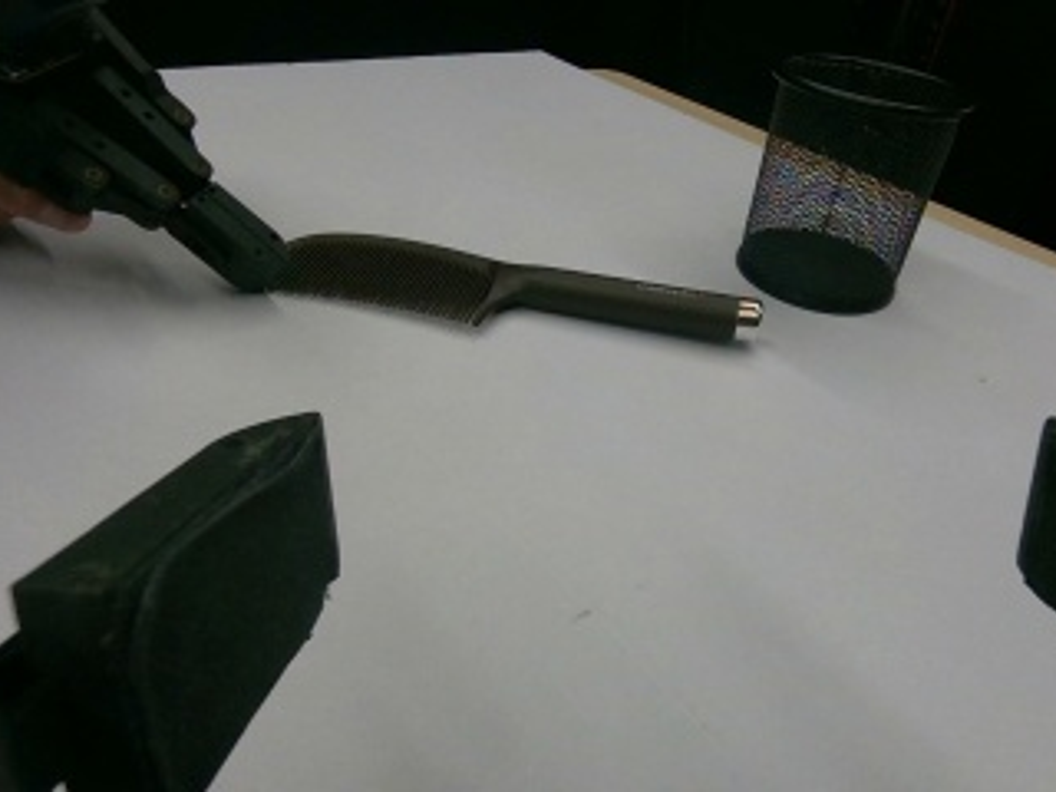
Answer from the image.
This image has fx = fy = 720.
Tell me if the cup is wider than 10 centimeters. True or false?

False.

Please tell me the depth of the cup as seen from the camera. Give it in cm.

29.5

Can you estimate how long the cup is? Give it in cm.

12.3

how far away is the comb from the camera in this shot
Give it in cm.

30.6

